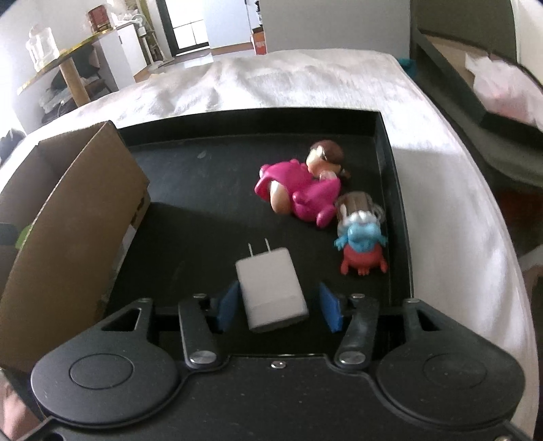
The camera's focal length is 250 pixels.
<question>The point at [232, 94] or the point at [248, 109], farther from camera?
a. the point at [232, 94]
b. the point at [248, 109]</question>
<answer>a</answer>
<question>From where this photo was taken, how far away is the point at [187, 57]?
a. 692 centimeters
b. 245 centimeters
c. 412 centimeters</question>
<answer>b</answer>
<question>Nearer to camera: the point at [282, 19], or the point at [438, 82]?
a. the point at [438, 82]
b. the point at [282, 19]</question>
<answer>a</answer>
